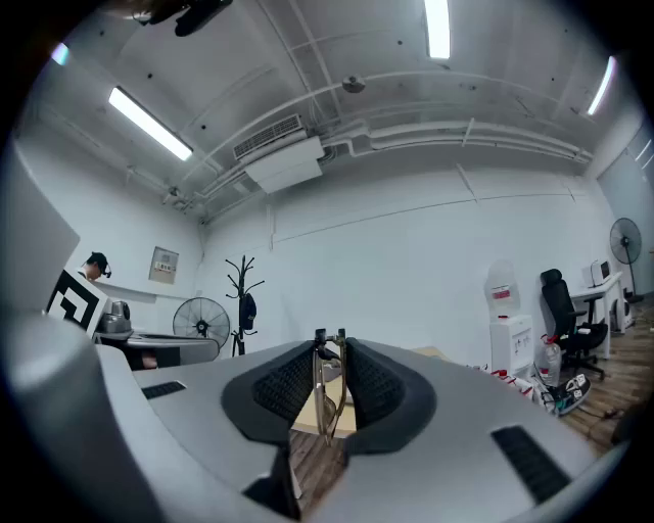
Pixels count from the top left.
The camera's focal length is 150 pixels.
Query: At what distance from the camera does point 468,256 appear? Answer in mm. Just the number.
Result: 1381
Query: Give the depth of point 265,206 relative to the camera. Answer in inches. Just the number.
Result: 99.9
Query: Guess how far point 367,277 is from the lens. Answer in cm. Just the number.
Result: 167.8
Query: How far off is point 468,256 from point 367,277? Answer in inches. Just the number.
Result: 46.5
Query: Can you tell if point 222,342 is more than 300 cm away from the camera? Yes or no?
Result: No
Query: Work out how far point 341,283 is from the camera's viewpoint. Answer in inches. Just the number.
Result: 68.8
